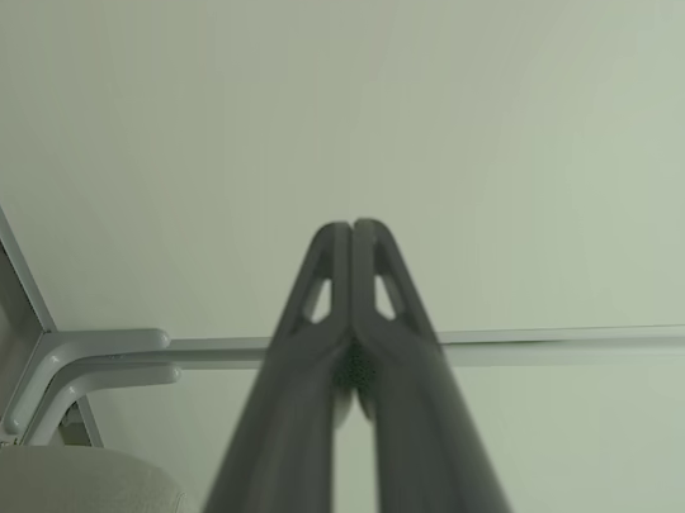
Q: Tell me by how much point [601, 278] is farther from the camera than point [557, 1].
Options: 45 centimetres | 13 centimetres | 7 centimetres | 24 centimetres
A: 24 centimetres
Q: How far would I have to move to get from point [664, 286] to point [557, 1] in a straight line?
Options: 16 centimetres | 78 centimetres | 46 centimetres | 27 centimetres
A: 46 centimetres
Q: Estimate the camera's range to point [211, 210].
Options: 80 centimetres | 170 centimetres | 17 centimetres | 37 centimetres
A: 80 centimetres
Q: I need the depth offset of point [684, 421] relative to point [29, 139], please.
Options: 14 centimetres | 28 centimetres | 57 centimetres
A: 28 centimetres
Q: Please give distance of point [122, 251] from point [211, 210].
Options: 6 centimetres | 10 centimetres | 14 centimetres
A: 14 centimetres
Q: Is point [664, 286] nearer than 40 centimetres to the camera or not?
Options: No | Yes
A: No
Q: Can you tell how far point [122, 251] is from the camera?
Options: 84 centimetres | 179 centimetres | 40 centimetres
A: 84 centimetres
